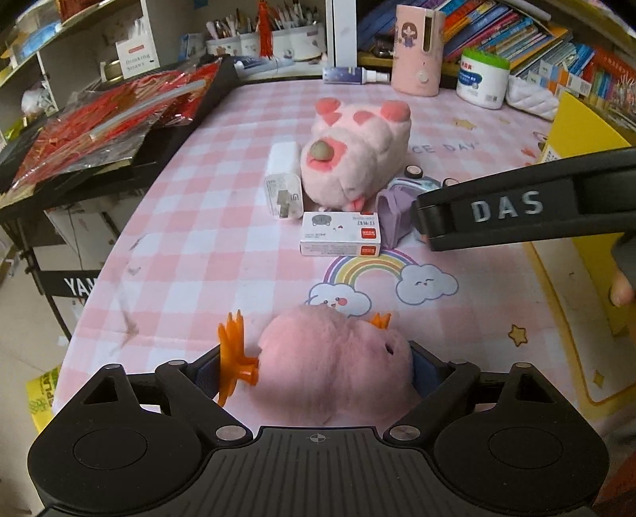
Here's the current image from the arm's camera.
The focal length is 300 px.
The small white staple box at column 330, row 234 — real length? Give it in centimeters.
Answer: approx. 5.4 cm
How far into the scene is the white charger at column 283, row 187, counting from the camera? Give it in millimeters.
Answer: approx. 210 mm
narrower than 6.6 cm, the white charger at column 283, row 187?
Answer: yes
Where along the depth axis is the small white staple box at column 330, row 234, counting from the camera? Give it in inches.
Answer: approx. 8.0 in
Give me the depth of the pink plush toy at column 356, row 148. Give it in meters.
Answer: approx. 0.194 m
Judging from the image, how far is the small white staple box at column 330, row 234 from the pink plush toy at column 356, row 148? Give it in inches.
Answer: approx. 2.5 in
